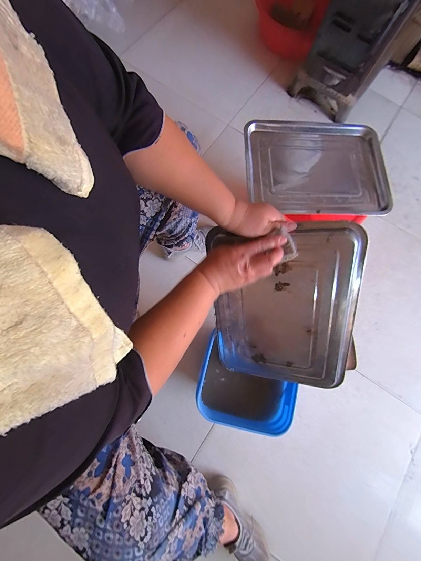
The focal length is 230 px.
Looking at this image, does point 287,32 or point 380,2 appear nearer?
point 380,2

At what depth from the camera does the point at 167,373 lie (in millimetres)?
321

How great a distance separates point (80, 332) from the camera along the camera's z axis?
0.150 m

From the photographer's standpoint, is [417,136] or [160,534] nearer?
[160,534]

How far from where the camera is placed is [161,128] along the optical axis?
325 mm

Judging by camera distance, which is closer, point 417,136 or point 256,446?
point 256,446

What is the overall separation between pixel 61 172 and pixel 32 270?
0.329 ft

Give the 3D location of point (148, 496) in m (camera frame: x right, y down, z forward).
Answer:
(-0.107, 0.373, 0.401)

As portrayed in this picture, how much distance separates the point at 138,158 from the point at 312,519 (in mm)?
1022

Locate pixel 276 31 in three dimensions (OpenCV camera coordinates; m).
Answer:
(0.304, -1.142, 1.065)

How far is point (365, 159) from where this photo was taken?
65.5 centimetres

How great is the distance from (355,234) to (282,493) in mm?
790

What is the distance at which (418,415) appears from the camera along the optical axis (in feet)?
2.552

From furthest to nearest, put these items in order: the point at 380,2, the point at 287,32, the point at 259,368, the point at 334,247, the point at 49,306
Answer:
1. the point at 287,32
2. the point at 380,2
3. the point at 259,368
4. the point at 334,247
5. the point at 49,306

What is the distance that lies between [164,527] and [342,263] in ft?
1.793

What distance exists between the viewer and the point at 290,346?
1.647ft

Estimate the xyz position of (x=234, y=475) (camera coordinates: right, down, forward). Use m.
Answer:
(0.073, 0.600, 0.715)

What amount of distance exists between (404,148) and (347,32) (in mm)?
581

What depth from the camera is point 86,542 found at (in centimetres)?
34.3

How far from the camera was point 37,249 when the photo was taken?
0.443 ft

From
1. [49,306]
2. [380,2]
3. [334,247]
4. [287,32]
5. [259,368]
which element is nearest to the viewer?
[49,306]

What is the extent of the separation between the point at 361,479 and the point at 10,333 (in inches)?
40.28

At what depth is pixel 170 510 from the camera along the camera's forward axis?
1.421ft
